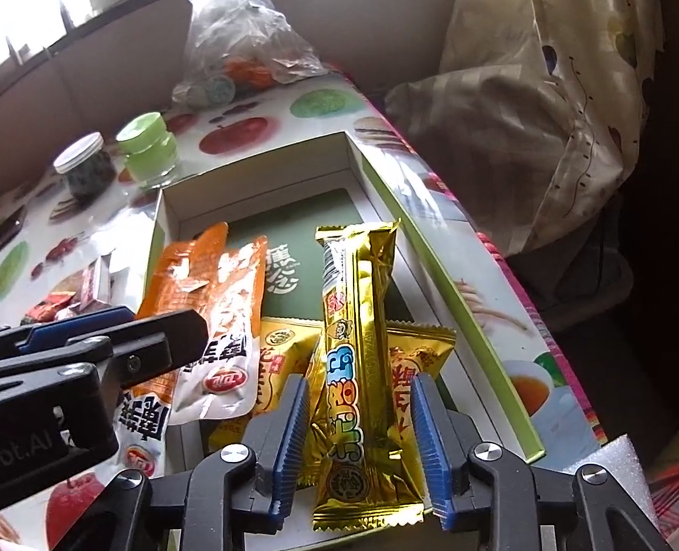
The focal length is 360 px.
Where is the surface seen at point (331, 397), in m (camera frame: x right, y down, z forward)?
(-0.003, 0.041, 0.117)

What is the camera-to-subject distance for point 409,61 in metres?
0.579

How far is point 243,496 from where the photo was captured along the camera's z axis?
0.066m

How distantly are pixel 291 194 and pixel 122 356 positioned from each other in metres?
0.201

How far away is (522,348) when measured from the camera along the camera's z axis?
0.161 m

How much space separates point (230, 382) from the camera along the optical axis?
0.466ft

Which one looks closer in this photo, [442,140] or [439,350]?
[439,350]

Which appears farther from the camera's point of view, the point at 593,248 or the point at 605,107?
the point at 593,248

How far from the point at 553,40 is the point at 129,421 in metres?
0.576

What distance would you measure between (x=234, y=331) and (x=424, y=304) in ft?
0.315

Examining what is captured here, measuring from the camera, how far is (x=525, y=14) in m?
0.429

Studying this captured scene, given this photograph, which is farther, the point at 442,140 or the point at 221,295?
the point at 442,140

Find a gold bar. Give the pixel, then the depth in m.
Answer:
(358, 360), 0.119 m

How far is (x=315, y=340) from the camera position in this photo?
166 mm

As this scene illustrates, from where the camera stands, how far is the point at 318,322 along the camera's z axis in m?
0.180

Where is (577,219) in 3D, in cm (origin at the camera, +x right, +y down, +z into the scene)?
(33.7, -8.3, 42.8)

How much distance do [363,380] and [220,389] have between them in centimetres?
6.5

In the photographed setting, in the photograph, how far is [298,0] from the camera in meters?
0.476
